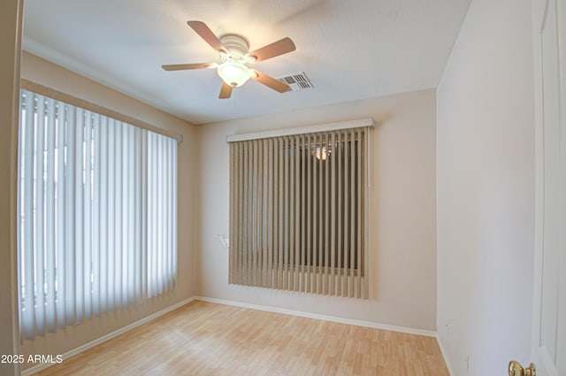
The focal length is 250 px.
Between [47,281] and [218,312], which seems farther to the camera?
[218,312]

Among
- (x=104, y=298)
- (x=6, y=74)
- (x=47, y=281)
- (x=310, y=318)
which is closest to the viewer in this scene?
(x=6, y=74)

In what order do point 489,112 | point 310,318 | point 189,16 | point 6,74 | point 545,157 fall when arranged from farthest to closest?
point 310,318 > point 189,16 > point 489,112 > point 545,157 > point 6,74

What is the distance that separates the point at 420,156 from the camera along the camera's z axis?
9.24 feet

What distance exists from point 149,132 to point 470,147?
10.9ft

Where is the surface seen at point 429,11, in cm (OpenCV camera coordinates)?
(95, -114, 164)

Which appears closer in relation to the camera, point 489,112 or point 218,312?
point 489,112

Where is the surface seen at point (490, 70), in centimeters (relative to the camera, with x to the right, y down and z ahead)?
(106, -60, 130)

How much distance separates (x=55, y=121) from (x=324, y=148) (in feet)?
8.94

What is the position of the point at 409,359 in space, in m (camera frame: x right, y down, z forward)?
(1.16, 1.57, 2.31)

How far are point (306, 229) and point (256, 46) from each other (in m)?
2.13

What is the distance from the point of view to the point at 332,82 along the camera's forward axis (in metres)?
2.66

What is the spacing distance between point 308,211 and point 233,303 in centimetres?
176

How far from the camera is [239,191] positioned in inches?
144

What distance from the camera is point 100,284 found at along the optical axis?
2596 mm

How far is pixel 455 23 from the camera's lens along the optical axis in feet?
5.71

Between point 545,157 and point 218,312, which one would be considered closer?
point 545,157

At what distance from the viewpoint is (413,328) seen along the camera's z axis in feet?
9.12

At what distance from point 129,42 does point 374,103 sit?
99.7 inches

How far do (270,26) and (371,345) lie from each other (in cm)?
301

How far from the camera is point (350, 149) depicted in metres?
3.08

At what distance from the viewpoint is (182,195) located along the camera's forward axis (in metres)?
3.75

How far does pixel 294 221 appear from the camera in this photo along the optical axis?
331 cm
